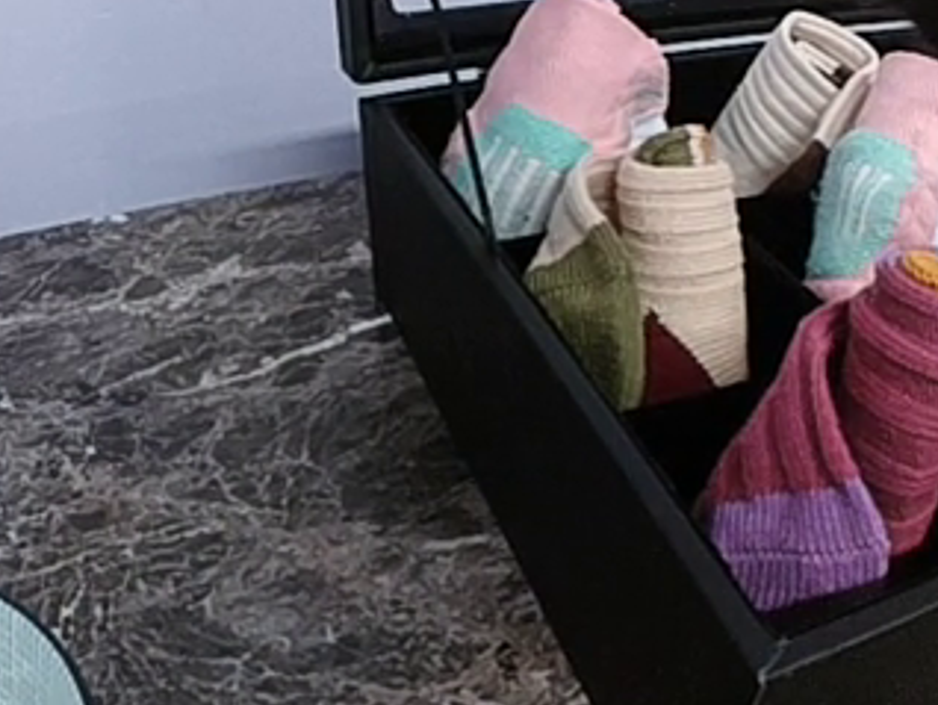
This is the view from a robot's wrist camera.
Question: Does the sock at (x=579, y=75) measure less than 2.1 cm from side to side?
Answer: No.

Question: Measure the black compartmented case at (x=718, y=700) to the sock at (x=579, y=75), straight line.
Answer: It's about 18.2 cm.

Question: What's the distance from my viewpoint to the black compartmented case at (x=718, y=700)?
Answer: Close to 15.3 cm.

